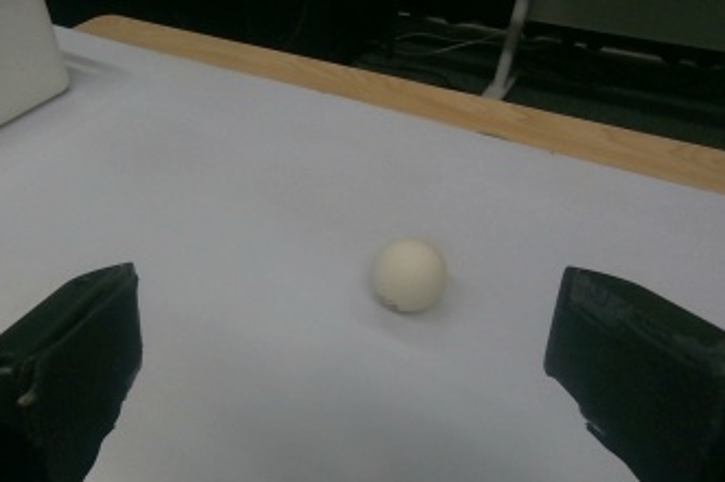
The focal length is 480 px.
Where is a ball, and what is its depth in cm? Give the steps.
Location: (410, 274)
Endpoints: (369, 274), (447, 274)
Size in pixels = 447 − 369 = 78 px
Real size ≈ 4.1 cm
Distance = focal length × real size ÷ size in pixels = 480 × 4.1 ÷ 78 = 25.2 cm
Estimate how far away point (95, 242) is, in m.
0.32
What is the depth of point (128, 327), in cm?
8.2
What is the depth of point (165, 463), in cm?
21.5
